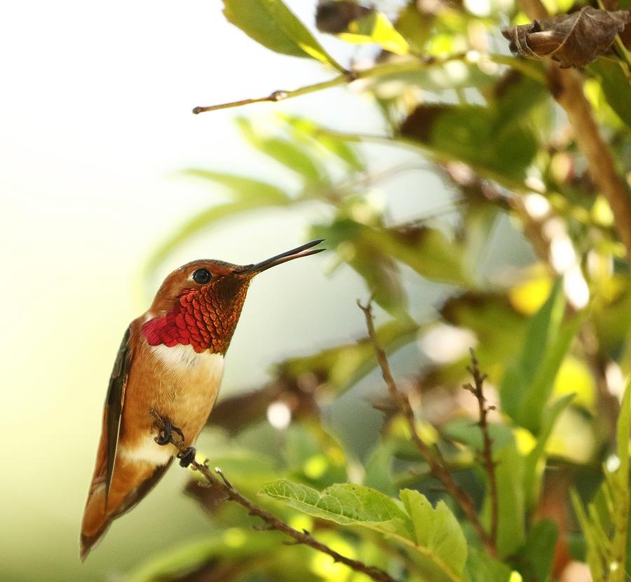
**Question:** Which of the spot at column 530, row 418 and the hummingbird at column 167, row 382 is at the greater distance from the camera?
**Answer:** the spot at column 530, row 418

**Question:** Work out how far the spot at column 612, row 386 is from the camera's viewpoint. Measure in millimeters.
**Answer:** The camera is 396 millimeters from the spot at column 612, row 386.

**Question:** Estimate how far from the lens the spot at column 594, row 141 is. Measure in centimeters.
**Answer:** Depth: 31.5 centimeters.

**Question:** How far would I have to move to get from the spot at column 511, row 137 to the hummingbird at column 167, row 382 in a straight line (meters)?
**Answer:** approx 0.151 meters

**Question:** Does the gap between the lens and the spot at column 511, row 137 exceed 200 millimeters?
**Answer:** Yes.

